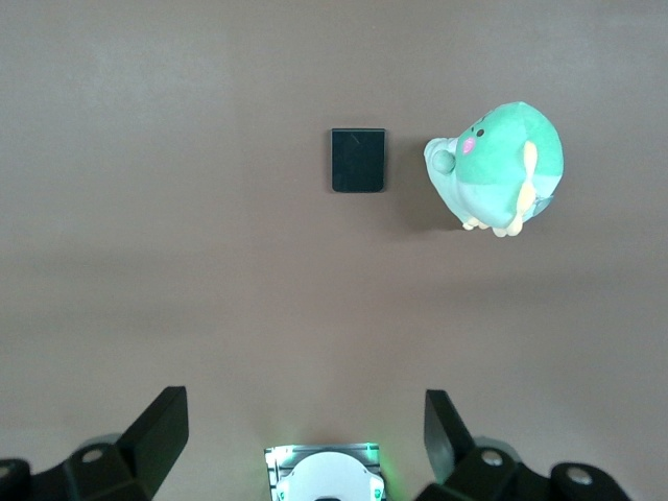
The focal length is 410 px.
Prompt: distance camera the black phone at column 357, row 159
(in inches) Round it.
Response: 22 inches

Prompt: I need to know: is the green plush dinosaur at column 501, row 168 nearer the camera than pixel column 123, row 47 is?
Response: Yes

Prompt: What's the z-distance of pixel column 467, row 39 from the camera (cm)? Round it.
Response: 52 centimeters

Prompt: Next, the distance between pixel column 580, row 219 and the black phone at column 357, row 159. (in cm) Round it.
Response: 34 centimeters

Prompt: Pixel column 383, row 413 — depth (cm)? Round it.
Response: 68 centimeters

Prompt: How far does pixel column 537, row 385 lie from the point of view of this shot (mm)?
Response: 661 millimeters

